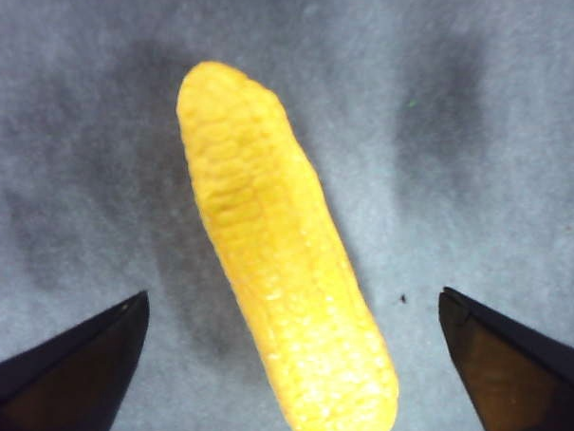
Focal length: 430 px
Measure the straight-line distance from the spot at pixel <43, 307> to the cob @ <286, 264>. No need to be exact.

I get 10 centimetres.

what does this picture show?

it shows a yellow corn cob on a grey surface, with a dark gripper finger on either side of it.

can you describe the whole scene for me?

a yellow corn cob, maybe a toy one, is lying diagonally on a dark grey, slightly speckled surface. two dark, blurry gripper fingers poke in from the lower left and lower right, one on each side of the corn.

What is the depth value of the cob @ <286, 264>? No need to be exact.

It's about 13 centimetres away.

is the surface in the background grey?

yes, it's a dark grey surface.

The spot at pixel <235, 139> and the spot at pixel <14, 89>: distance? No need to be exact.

Roughly 8 centimetres.

